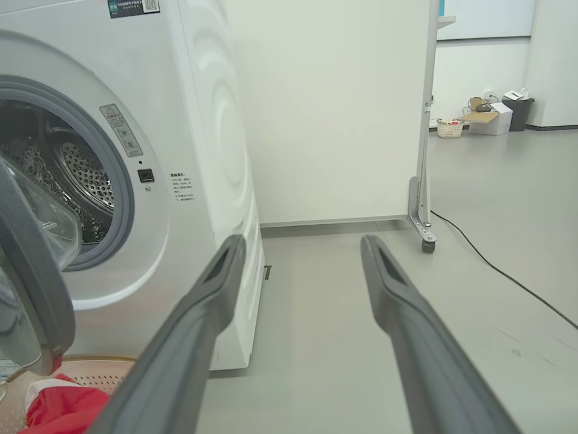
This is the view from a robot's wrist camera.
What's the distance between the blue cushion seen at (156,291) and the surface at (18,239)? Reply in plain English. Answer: The camera can't see the blue cushion from here.
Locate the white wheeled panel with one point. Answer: (340,120)
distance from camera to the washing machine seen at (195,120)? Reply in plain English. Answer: The washing machine seen at (195,120) sits about 422 millimetres away.
